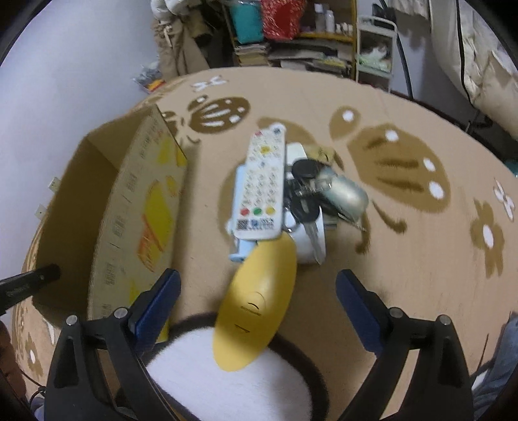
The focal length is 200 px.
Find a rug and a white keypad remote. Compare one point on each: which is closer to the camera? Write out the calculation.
Rug: pixel (405, 259), depth ≈ 15.9 cm
White keypad remote: pixel (261, 185), depth ≈ 18.5 cm
Depths: 15.9 < 18.5
Answer: rug
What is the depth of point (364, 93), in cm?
30.3
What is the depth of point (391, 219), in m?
0.182
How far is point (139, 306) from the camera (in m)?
0.069
